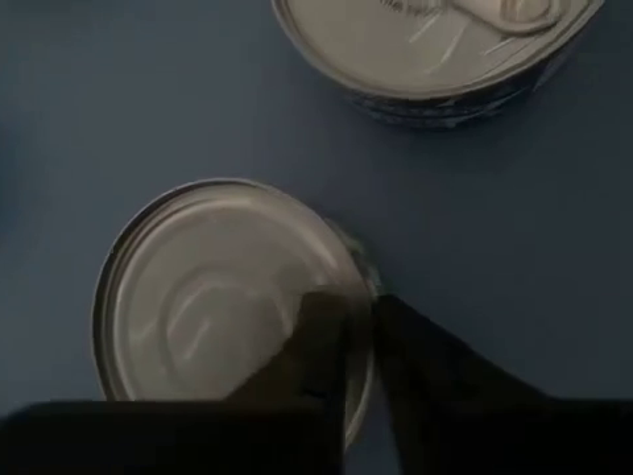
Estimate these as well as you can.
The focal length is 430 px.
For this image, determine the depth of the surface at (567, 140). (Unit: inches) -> 4.5
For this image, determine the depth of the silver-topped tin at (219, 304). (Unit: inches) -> 4.3
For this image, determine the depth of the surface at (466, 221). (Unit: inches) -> 4.8
